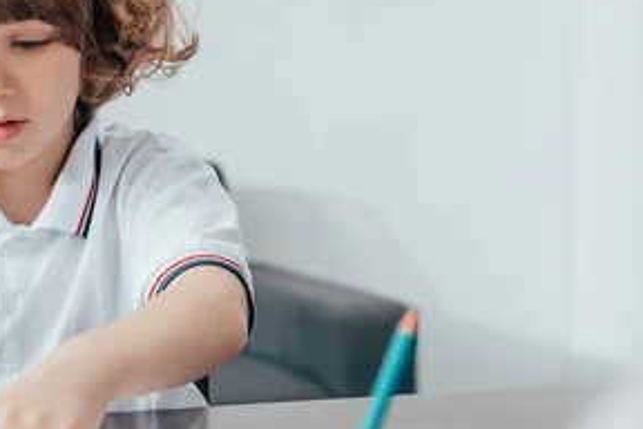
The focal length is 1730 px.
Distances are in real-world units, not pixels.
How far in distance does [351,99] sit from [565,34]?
524 millimetres

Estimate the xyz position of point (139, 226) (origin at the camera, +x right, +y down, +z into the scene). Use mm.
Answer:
(-165, 11, 1567)

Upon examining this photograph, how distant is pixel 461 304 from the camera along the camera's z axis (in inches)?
157

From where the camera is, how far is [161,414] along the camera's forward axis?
1362 mm

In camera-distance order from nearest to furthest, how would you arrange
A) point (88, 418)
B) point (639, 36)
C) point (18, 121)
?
point (88, 418) → point (18, 121) → point (639, 36)

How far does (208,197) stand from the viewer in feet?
5.13

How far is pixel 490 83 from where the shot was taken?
156 inches

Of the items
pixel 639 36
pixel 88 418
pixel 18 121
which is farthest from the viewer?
pixel 639 36

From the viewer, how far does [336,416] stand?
135cm

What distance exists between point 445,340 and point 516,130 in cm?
51

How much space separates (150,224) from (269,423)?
0.97 ft

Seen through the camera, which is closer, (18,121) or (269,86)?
(18,121)

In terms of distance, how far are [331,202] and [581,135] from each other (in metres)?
0.60

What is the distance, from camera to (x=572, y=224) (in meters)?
4.02

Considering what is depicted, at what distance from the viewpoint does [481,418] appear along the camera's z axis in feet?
4.43

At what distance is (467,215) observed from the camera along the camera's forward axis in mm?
3983

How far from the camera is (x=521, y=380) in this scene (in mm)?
4000

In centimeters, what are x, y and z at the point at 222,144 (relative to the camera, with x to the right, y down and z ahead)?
(-22, -15, 377)

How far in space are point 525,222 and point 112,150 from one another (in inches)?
98.3

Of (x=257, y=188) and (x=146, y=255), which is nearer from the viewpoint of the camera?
(x=146, y=255)

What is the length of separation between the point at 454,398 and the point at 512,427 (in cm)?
12

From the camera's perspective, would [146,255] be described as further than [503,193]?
No

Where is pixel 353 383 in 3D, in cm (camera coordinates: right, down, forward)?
(5, 27, 275)
